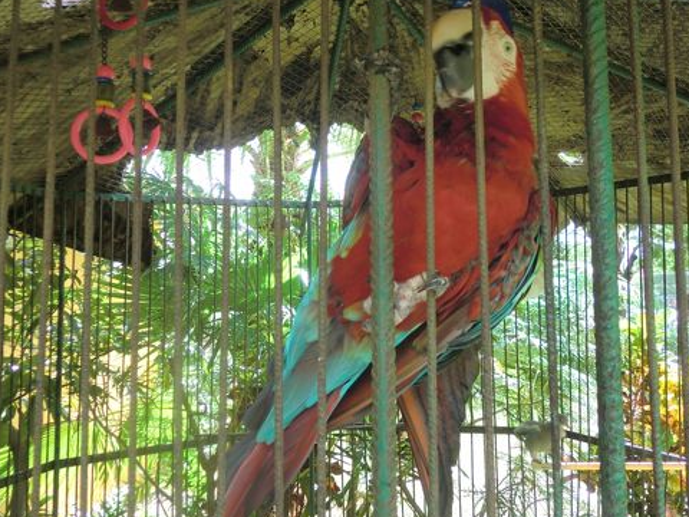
object width the pink plastic ring at [79, 141]: 0.08 m
the hanging ring toy at [145, 106] long side: 0.13 m
the hanging ring toy at [145, 106] z distance from camera: 1.36 m
